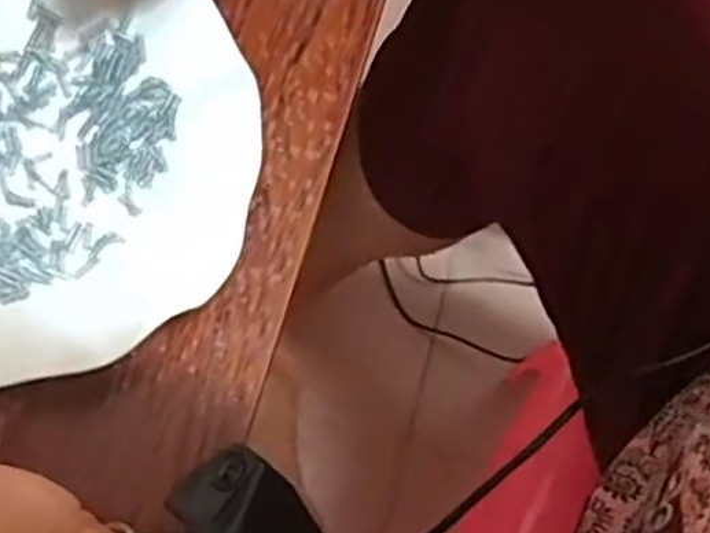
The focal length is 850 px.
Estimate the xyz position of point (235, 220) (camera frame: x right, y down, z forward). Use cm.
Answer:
(-4.4, -1.7, 31.3)

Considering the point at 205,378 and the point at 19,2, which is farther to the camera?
the point at 19,2

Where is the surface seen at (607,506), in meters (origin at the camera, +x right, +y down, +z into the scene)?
(0.101, 0.097, 0.348)

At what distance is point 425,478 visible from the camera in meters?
0.862

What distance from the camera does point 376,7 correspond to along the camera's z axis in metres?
0.376

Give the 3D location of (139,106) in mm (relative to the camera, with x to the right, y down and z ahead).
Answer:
(-86, -63, 339)

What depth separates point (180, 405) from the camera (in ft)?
1.011

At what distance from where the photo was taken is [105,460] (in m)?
0.296

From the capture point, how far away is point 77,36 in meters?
0.346

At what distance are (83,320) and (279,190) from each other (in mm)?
94

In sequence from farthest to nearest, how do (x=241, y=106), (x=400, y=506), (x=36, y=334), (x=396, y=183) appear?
(x=400, y=506) → (x=396, y=183) → (x=241, y=106) → (x=36, y=334)

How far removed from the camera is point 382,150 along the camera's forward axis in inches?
19.48

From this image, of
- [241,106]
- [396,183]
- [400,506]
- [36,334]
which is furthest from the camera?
[400,506]

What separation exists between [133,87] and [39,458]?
0.150 meters

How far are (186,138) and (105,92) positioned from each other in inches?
1.60

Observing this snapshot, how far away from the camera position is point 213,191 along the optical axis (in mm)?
319

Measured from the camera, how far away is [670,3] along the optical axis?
16.64 inches

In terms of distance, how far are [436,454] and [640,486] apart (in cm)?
53.4

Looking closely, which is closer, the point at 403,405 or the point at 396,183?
the point at 396,183

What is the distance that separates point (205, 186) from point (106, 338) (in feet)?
0.227

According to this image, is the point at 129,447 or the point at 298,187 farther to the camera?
the point at 298,187

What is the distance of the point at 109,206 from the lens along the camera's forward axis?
326 millimetres
